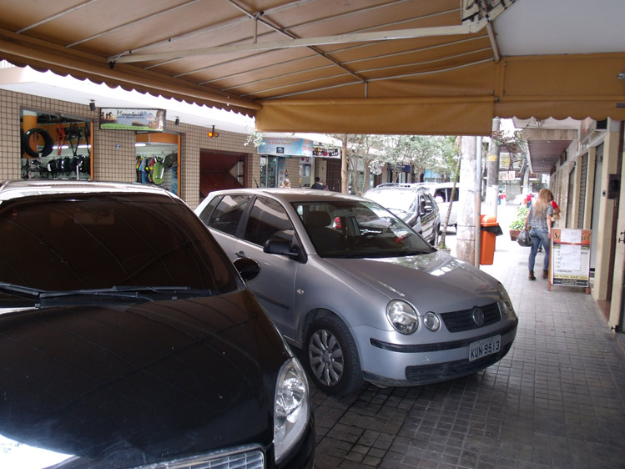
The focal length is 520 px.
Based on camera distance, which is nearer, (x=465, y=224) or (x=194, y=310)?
(x=194, y=310)

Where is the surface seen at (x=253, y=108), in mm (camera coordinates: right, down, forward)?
(-782, -1668, 6910)

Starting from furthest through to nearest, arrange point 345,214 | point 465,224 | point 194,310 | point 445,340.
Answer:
1. point 465,224
2. point 345,214
3. point 445,340
4. point 194,310

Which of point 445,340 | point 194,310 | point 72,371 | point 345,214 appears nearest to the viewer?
point 72,371

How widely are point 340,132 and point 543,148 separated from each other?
13.1 m

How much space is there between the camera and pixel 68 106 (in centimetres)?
1271

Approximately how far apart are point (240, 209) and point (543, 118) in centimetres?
341

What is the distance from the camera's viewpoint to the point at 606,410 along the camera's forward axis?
4.29 m

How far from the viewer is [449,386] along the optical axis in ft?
15.5

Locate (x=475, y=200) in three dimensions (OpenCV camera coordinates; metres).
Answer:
(3.11, -0.65, 10.02)

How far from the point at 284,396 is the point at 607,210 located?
665 centimetres

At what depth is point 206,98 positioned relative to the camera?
6343 millimetres

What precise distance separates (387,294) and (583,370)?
253cm

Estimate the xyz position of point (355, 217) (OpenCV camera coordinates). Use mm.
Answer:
(460, -181, 5551)

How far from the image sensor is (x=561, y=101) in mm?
5369

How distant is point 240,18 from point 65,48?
159 centimetres

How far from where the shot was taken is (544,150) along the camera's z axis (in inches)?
703

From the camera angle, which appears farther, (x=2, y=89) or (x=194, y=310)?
(x=2, y=89)

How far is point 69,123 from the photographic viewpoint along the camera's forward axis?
43.0ft

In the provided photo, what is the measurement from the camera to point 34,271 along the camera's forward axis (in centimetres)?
279

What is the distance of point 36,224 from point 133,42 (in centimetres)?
246

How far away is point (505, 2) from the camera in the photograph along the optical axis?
129 inches

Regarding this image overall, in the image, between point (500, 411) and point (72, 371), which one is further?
point (500, 411)
